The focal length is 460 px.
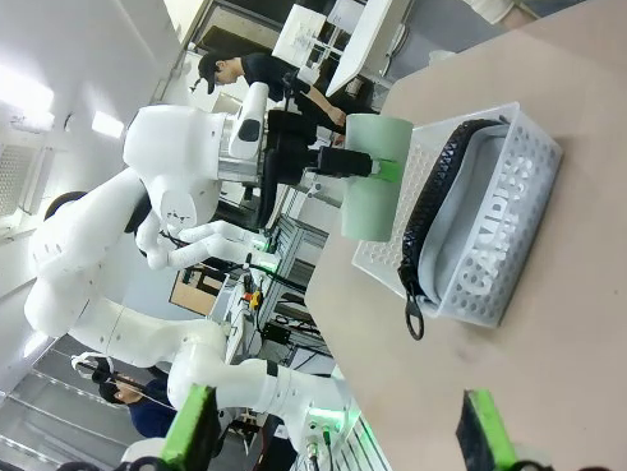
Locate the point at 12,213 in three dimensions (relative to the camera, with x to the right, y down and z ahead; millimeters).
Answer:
(-2344, -189, 3063)

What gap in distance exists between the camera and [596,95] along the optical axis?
0.362 meters

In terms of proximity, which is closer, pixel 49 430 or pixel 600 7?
pixel 600 7

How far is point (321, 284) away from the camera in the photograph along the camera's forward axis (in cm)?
103.1

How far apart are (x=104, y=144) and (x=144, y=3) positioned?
1.536m

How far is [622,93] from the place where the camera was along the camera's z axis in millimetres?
329

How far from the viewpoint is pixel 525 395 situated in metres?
0.340

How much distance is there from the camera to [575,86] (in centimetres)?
39.7

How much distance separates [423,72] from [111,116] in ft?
14.244

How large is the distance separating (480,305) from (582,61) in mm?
271

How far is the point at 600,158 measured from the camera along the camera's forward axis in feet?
1.121

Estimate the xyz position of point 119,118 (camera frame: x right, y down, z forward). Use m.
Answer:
(-2.103, -1.290, 4.612)

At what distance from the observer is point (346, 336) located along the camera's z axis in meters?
0.769

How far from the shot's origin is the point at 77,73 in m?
3.242

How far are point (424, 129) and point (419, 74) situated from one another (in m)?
0.265

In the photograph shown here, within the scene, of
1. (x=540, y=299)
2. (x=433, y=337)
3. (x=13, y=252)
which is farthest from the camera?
(x=13, y=252)

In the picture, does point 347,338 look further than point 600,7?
Yes

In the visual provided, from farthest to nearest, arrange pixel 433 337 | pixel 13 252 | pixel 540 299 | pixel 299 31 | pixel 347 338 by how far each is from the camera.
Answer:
pixel 299 31
pixel 13 252
pixel 347 338
pixel 433 337
pixel 540 299

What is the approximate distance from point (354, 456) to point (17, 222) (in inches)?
138.05

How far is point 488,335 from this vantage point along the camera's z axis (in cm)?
41.9

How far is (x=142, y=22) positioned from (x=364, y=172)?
172.78 inches

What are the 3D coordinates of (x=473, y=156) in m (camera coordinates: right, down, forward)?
(0.153, -0.077, 0.421)

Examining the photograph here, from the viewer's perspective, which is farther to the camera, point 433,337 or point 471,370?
point 433,337
